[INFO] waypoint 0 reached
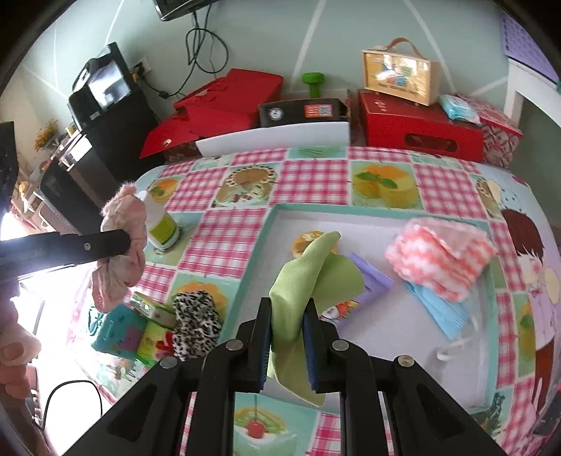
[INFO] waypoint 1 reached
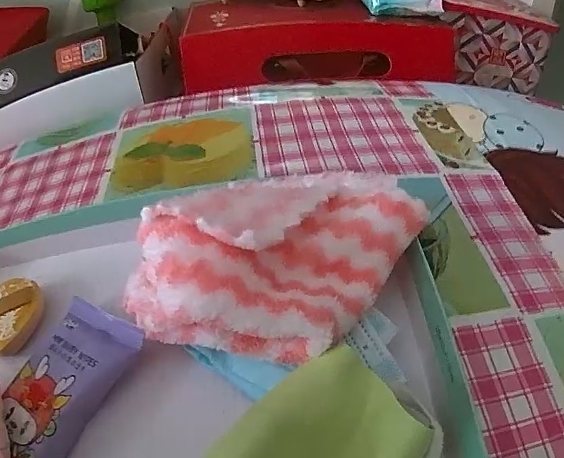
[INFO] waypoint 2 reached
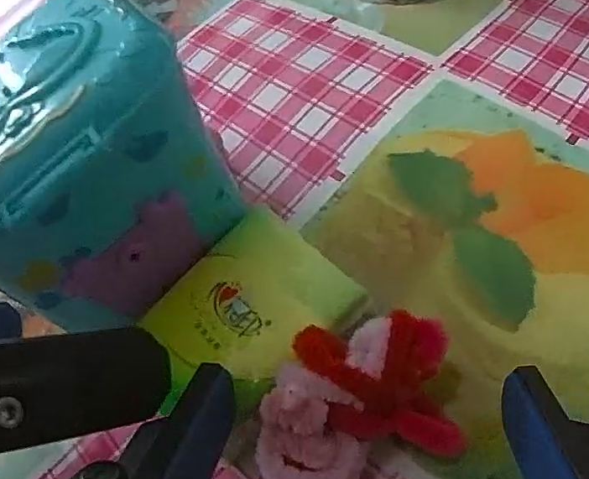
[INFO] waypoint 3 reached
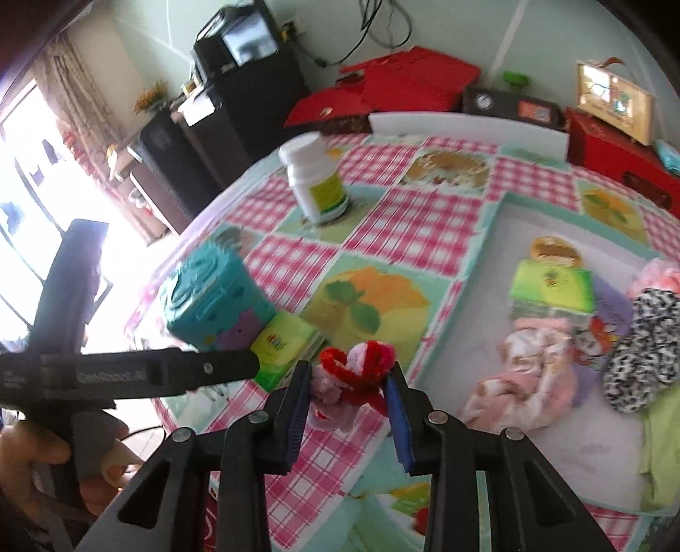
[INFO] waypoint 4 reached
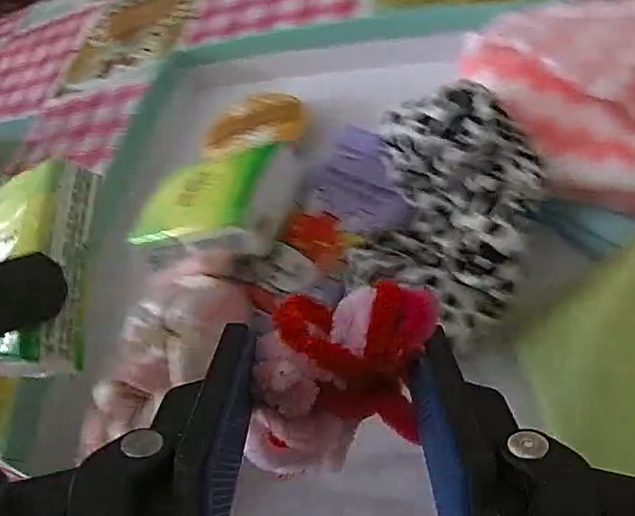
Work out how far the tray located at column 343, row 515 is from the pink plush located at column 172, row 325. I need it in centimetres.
8.8 cm.
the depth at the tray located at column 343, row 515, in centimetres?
16.8 cm.
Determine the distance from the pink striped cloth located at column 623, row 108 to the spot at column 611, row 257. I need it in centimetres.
4.8 cm.
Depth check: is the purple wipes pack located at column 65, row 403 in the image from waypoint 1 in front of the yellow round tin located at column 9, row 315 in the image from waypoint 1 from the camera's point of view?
Yes.
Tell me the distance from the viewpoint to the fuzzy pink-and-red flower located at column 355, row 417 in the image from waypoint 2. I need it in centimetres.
11.2 cm.
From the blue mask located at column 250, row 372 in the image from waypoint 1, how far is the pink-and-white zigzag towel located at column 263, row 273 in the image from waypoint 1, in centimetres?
4.2 cm.
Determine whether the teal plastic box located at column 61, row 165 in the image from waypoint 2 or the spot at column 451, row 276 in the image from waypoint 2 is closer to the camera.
The teal plastic box located at column 61, row 165 in the image from waypoint 2.
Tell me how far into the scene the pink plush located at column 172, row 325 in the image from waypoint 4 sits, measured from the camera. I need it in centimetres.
19.2 cm.
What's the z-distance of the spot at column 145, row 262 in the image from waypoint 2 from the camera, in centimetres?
13.9 cm.
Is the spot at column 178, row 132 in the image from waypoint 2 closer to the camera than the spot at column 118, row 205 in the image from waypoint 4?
Yes.
